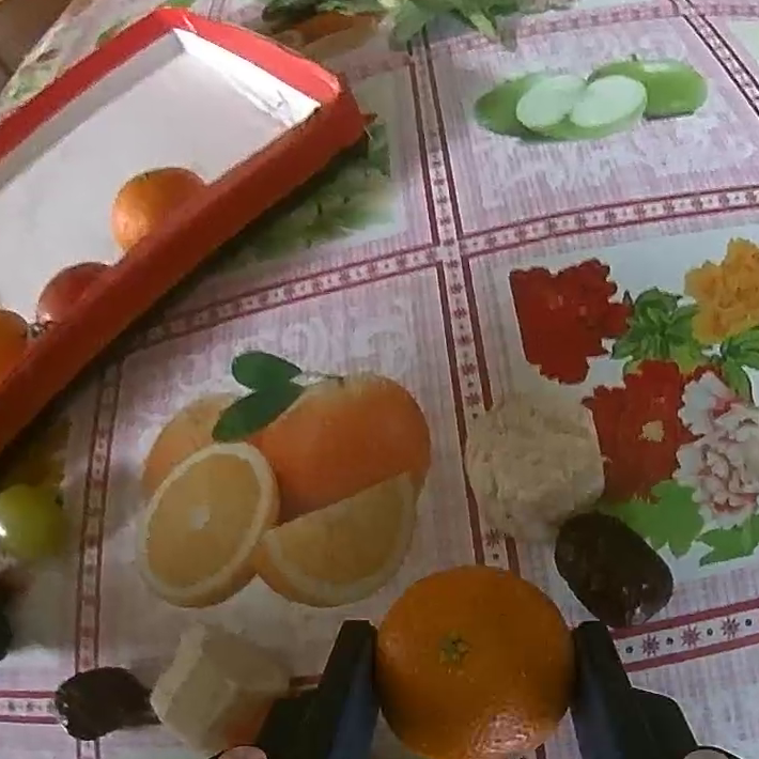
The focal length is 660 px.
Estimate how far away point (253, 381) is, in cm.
18.5
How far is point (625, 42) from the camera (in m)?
0.220
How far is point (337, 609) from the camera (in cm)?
15.4
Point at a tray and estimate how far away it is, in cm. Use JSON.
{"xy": [195, 92], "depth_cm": 26.0}
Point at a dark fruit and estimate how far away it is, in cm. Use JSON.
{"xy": [605, 560], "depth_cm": 13.1}
